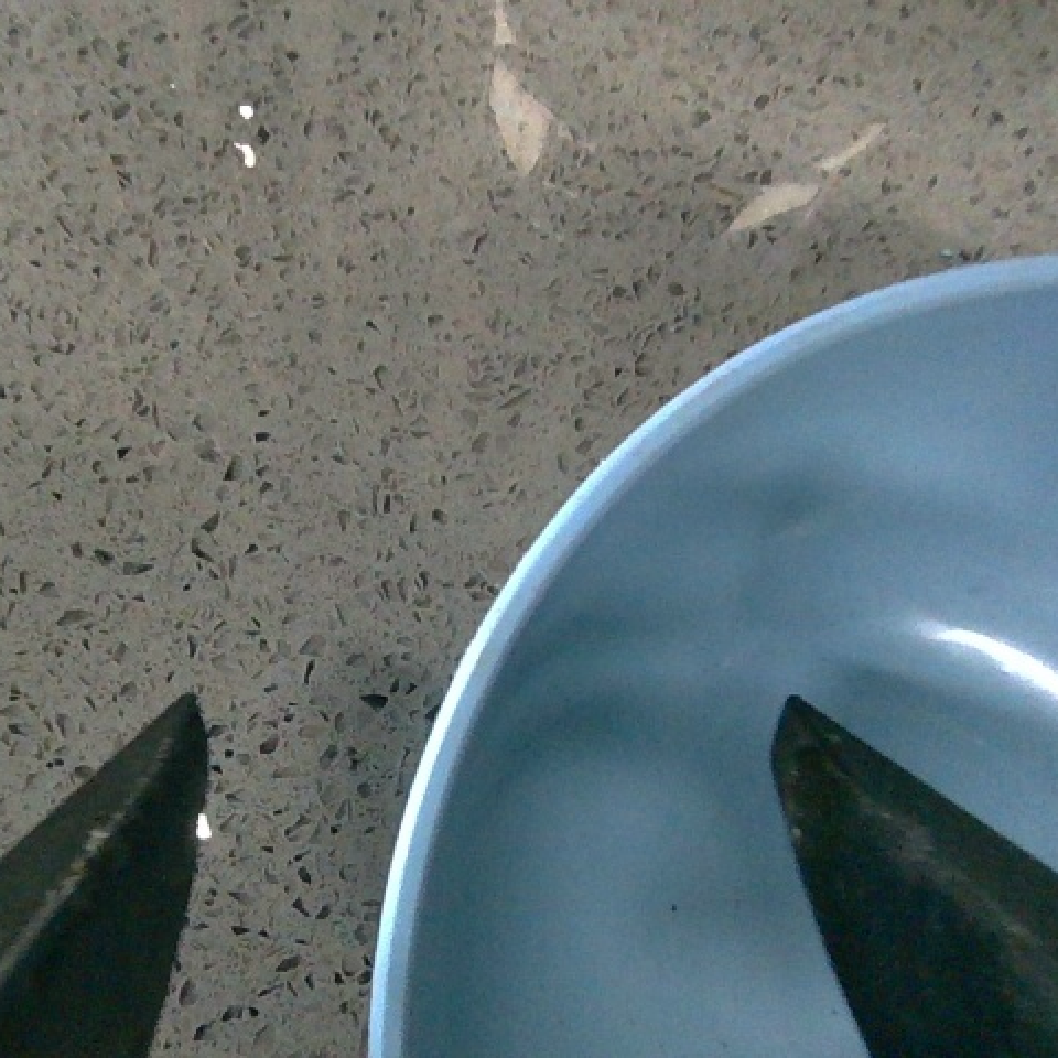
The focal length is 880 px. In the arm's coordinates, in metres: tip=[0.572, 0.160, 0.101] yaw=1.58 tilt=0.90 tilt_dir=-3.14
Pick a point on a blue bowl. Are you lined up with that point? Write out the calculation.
Blue bowl: at (856, 523)
Where the gripper would land, going straight down: (475, 727)
Gap right in the image ~ 0.049 m
Gap up in the image ~ 0.027 m
Image right, in the arm's axes = (cos(yaw), sin(yaw)) = (cos(1.58), sin(1.58)) = (-0.009, 1.000)
Image up, in the arm's axes = (-sin(yaw), cos(yaw)) = (-1.000, -0.009)
Move = gap right * image right + gap up * image up = 0.049 * (-0.009, 1.000) + 0.027 * (-1.000, -0.009) = (-0.027, 0.049) m
New position = tip + move = (0.572, 0.160) + (-0.027, 0.049) = (0.545, 0.209) m
Distance to move = sqrt((-0.027)**2 + 0.049**2) = 0.056 m
Lined up (within 0.02 m)? 0.056 >= 0.02, so no
